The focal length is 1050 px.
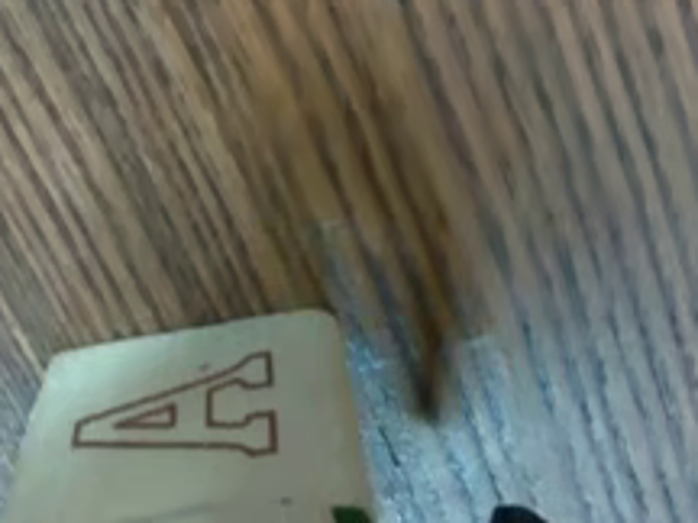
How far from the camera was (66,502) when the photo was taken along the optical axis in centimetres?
8.3

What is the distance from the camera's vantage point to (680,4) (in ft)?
0.317

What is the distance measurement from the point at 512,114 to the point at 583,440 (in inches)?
1.45

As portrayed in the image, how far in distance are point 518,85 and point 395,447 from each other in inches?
1.58

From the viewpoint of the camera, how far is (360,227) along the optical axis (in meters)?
0.103

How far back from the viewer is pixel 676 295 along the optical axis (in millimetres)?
110

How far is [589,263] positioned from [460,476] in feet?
0.089

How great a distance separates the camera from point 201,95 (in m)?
0.095

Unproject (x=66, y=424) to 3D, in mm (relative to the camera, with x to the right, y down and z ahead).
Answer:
(-25, 15, 93)

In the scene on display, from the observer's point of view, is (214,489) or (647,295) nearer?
(214,489)

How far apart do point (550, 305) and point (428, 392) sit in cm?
1.5

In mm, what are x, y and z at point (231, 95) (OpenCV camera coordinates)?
(-11, -15, 96)

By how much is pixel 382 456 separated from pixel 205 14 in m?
0.051

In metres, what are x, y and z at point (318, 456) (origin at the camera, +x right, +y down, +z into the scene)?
(-0.003, 0.015, 0.085)

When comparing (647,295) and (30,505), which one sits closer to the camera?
(30,505)

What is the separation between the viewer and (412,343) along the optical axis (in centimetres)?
10.9

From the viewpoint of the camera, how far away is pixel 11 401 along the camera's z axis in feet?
0.353

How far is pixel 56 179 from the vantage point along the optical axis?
97 mm

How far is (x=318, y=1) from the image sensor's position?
9.3 centimetres
